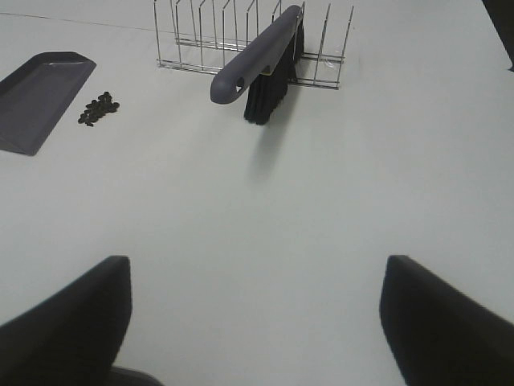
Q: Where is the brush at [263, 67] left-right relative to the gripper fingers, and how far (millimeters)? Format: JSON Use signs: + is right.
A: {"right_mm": 15}
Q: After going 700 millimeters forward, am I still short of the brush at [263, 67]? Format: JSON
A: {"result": false}
